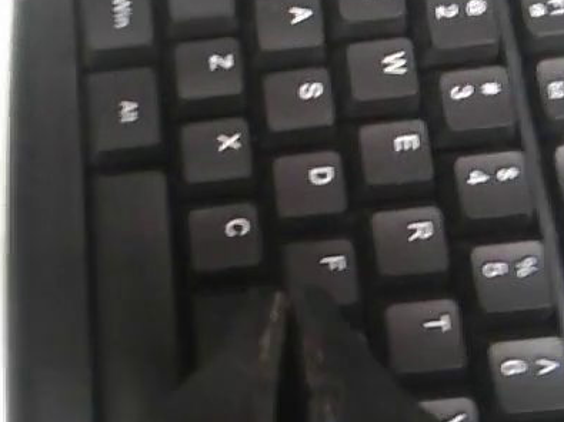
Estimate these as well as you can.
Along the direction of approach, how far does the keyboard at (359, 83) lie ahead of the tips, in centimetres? Estimated 4.8 cm.
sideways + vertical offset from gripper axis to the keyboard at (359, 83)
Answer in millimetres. The gripper should go 16 mm to the right and 40 mm up.
